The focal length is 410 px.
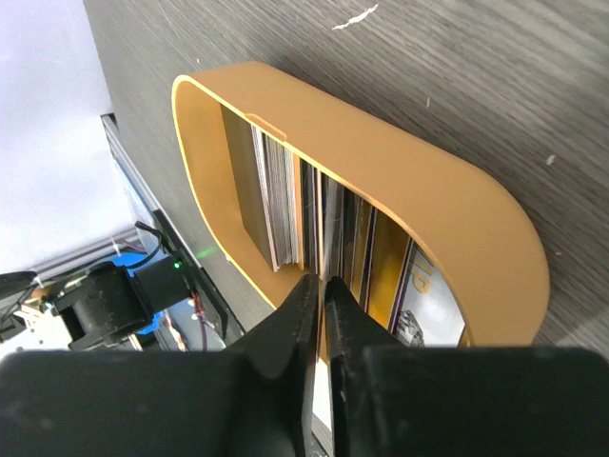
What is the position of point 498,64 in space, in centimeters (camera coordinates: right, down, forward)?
(5.2, -4.4, 10.7)

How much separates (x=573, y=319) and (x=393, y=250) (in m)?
0.063

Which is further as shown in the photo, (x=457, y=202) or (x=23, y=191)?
(x=23, y=191)

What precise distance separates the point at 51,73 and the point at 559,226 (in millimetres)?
681

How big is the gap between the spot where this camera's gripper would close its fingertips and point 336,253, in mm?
24

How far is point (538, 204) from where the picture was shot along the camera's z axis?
0.113 metres

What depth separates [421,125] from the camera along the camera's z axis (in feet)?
0.453

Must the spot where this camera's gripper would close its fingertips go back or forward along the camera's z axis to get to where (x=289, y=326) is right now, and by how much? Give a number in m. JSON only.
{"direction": "back", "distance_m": 0.054}

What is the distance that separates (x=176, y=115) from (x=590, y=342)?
0.654 feet

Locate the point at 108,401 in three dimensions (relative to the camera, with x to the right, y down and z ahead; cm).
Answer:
(-1.5, 1.3, 3.2)

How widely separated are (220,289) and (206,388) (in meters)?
0.472

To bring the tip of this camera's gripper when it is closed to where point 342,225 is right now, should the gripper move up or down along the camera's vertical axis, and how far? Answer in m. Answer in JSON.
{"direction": "up", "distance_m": 0.021}

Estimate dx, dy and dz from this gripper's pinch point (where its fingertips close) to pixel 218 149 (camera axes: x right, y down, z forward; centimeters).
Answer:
(-5.2, -6.3, 7.9)

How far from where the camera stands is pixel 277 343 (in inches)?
3.31

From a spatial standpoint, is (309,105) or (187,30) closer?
(309,105)

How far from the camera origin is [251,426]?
46 mm

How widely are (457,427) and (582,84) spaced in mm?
96

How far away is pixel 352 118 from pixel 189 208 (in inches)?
13.54

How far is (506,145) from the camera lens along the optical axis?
0.375ft

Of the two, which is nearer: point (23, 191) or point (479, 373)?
point (479, 373)

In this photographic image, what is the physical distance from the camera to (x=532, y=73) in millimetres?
101

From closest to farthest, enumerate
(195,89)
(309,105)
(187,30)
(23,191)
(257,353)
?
(257,353), (309,105), (195,89), (187,30), (23,191)

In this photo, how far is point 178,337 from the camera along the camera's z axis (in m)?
0.960

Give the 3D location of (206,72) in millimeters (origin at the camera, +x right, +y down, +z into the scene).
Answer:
(-41, -66, 178)

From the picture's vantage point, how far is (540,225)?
11.5 centimetres

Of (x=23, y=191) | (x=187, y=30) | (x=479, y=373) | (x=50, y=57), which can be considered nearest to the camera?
(x=479, y=373)

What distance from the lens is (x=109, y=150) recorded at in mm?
737
